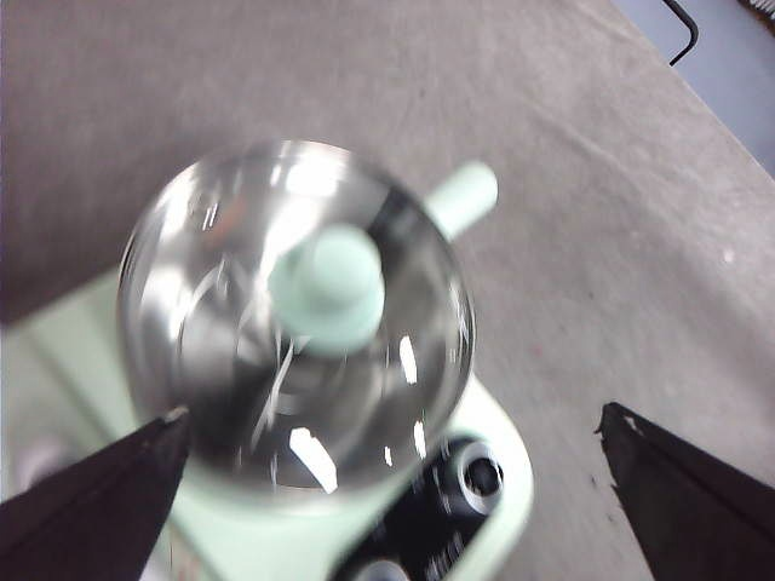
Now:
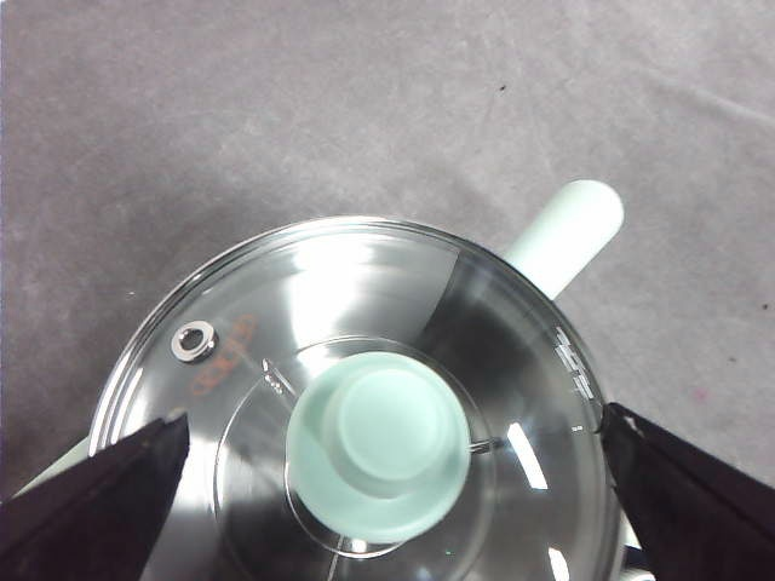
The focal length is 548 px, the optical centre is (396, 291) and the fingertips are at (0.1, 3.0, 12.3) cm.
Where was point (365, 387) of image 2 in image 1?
[330, 243]
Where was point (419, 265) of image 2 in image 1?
[359, 196]
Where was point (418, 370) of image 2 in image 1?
[361, 243]
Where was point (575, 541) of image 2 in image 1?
[434, 395]
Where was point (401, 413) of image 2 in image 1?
[350, 261]
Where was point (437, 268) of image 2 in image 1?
[371, 200]
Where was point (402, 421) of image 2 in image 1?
[350, 265]
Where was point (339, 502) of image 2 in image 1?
[299, 317]
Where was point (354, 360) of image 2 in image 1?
[320, 232]
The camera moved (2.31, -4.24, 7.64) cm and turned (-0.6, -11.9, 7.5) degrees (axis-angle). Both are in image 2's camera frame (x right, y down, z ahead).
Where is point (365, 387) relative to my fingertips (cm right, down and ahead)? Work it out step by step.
Same point in image 1: (330, 243)
Lens distortion: small
Corrected for the turn = (330, 243) rotated by (0.6, 11.9, -7.5) degrees = (438, 239)
Parallax in y = 239 - 387 = -148 px
Pixels from centre = 239 - 291 = -52 px
Depth = (focal length · move down - pixels from centre · move ahead) / parallax = (548 · (-4.24) - (-52) · 7.64) / (-148) = (-2323.52 - (-397.28)) / (-148) = -1926.24 / (-148) = 13.0 cm
Right of the camera = (x - centre x) · depth / focal length = (365 - 396) · 13.0 / 548 = -0.7 cm
Down from the camera = (y - centre y) · depth / focal length = (387 - 291) · 13.0 / 548 = 2.3 cm
Offset = (right, down, depth) - fingertips = (-0.7, 2.3, 13.0) - (0.1, 3.0, 12.3) = (-0.8, -0.7, 0.7) cm
If I closed now, would that point be between the fingertips? maybe
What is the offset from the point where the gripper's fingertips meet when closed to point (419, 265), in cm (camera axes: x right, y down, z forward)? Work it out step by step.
Same point in image 1: (359, 196)
Lens distortion: small
Corrected for the turn = (359, 196) rotated by (0.6, 11.9, -7.5) degrees = (460, 188)
Parallax in y = 188 - 265 = -77 px
Pixels from centre = 188 - 291 = -103 px
Depth = (focal length · move down - pixels from centre · move ahead) / parallax = (548 · (-4.24) - (-103) · 7.64) / (-77) = (-2323.52 - (-786.92)) / (-77) = -1536.6 / (-77) = 20.0 cm
Right of the camera = (x - centre x) · depth / focal length = (419 - 396) · 20.0 / 548 = 0.8 cm
Down from the camera = (y - centre y) · depth / focal length = (265 - 291) · 20.0 / 548 = -0.9 cm
Offset = (right, down, depth) - fingertips = (0.8, -0.9, 20.0) - (0.1, 3.0, 12.3) = (0.7, -3.9, 7.7) cm
If I closed now, would that point be between the fingertips? no
